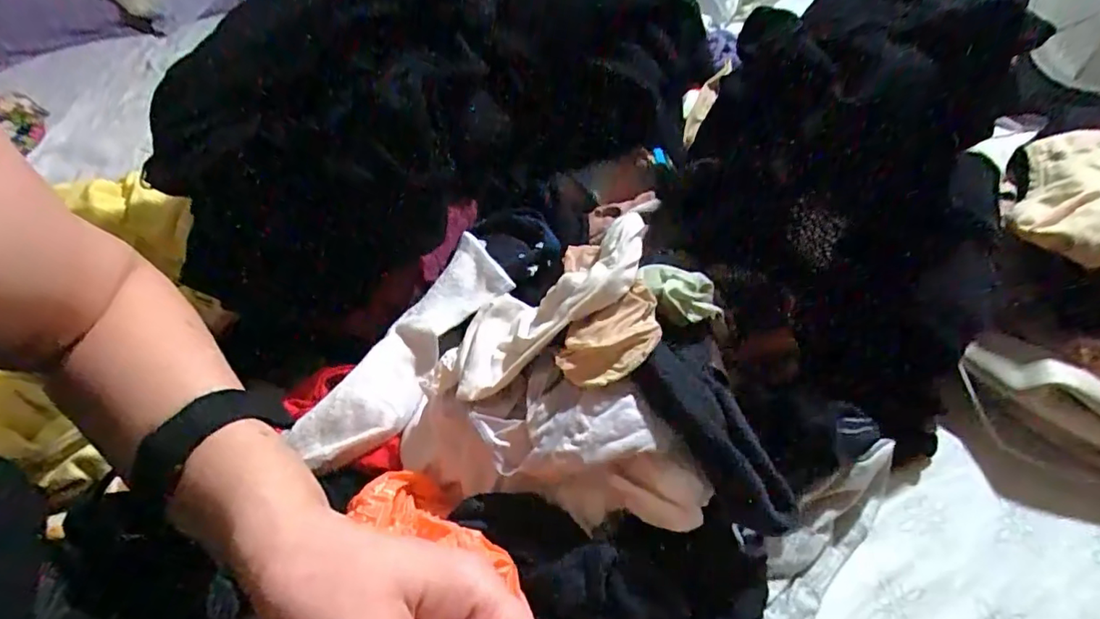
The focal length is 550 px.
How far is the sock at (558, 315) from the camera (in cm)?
34.3
